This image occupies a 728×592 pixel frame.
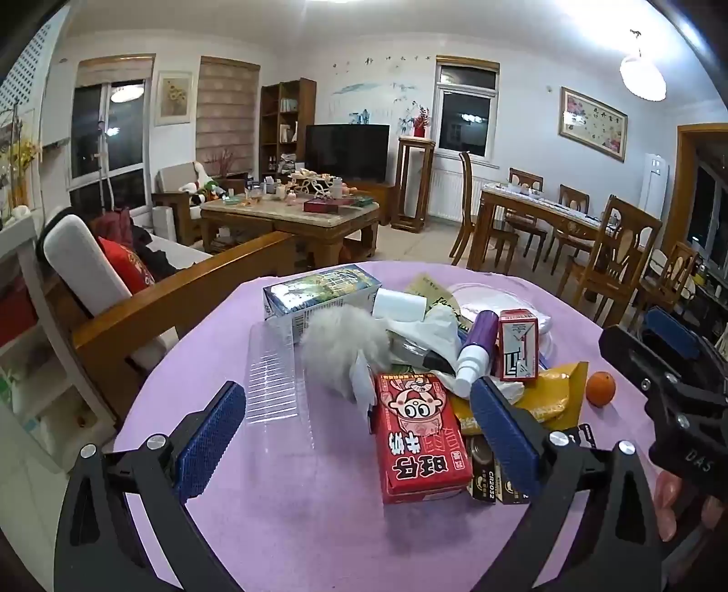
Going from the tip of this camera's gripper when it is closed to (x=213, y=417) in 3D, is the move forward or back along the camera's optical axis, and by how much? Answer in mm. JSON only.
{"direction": "back", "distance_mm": 53}

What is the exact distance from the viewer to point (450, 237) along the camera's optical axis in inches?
123.25

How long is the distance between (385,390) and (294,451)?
0.265 feet

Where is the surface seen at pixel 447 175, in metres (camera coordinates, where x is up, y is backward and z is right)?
(1.638, -3.193, 1.123)

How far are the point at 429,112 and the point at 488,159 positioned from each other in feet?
3.16

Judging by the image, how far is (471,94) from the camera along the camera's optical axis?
264.0cm

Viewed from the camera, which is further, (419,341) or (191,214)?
(191,214)

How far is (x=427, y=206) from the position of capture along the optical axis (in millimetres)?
3440

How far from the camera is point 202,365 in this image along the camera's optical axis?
0.24 meters

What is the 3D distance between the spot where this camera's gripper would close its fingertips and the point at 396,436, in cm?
5.8

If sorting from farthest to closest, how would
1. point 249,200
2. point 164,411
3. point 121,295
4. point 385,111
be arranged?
point 385,111 → point 249,200 → point 121,295 → point 164,411

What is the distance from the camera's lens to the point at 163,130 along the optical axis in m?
2.31

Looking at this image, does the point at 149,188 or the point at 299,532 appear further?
the point at 149,188

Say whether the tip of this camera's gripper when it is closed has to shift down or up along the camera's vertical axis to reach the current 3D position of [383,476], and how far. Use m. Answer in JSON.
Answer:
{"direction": "down", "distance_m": 0.070}

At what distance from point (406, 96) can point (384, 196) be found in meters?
1.50

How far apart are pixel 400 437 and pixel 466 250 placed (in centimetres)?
277.5

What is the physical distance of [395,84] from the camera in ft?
9.50

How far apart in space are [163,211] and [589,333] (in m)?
3.33

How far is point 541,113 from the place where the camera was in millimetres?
2283

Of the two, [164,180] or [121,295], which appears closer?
[121,295]

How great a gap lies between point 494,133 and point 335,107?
225.6cm

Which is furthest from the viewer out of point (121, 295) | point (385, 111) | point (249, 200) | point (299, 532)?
point (385, 111)

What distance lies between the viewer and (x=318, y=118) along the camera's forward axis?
3540 millimetres

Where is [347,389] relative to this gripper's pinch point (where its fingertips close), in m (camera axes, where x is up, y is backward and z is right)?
(-0.030, -0.079, -0.009)

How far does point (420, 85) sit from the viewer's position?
9.111ft

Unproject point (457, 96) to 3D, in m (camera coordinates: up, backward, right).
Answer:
(2.678, -2.732, 1.266)

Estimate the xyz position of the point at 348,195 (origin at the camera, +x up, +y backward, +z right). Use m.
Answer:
(0.855, -2.090, -0.080)
